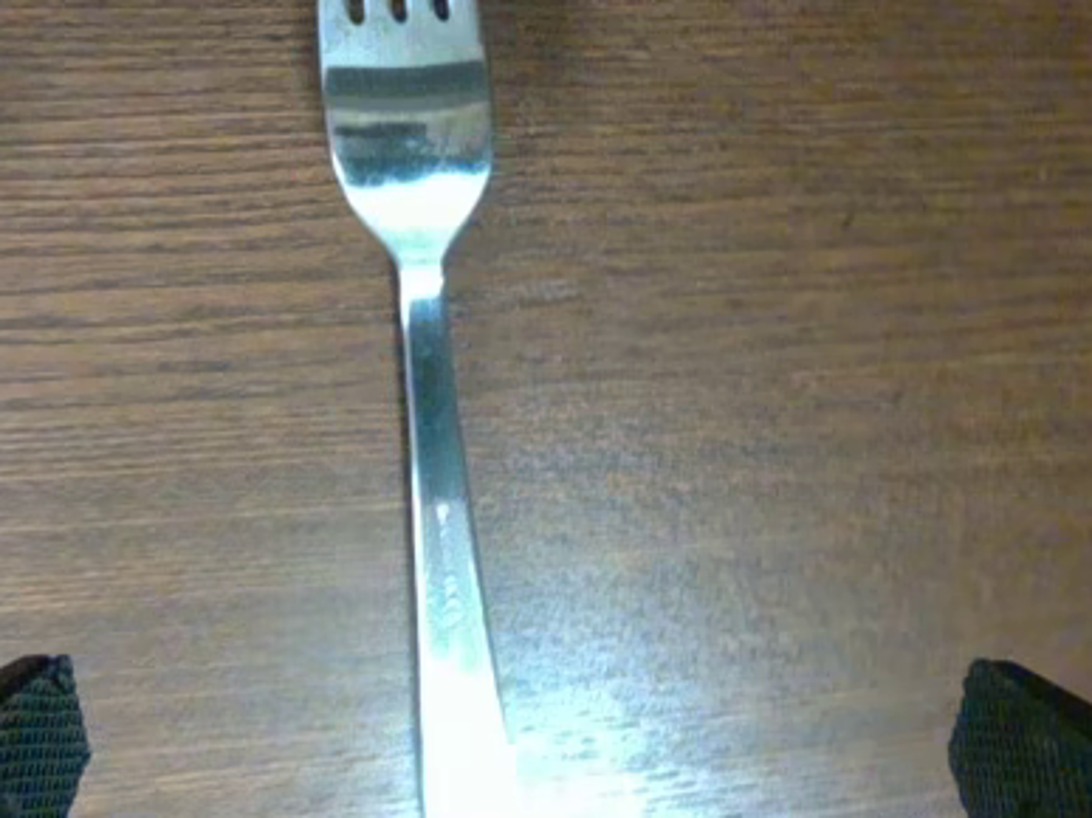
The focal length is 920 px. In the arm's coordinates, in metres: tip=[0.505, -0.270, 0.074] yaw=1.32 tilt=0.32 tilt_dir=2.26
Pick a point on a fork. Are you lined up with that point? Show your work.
Fork: pixel (407, 86)
Spot straight below the gripper: (429, 486)
Offset right in the picture: about -0.005 m
Offset up in the picture: about 0.070 m
Picture right, in the arm's axes = (cos(yaw), sin(yaw)) = (cos(1.32), sin(1.32)) = (0.248, 0.969)
Picture up, in the arm's axes = (-sin(yaw), cos(yaw)) = (-0.969, 0.248)
Move = offset right * picture right + offset up * picture up = -0.005 * (0.248, 0.969) + 0.070 * (-0.969, 0.248) = (-0.069, 0.013) m
Goal = tip + move = (0.505, -0.270) + (-0.069, 0.013) = (0.436, -0.257) m
Length of the move = sqrt((-0.069)^2 + 0.013^2) = 0.070 m
Lined up (within 0.02 m)? 0.070 >= 0.02, so no
